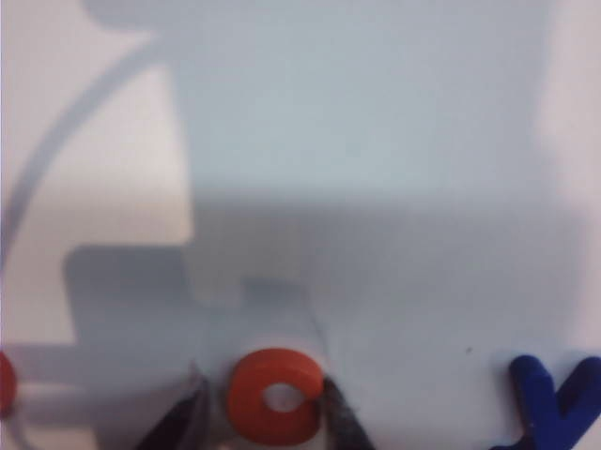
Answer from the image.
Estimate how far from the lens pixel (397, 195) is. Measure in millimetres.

Around 87mm

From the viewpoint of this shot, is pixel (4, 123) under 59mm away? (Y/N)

N

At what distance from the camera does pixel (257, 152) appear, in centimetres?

Around 8.4cm

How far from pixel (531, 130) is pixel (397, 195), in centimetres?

Around 2.8cm

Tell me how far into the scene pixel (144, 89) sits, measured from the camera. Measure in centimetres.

Around 8.0cm

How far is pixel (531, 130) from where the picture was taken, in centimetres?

Around 8.2cm

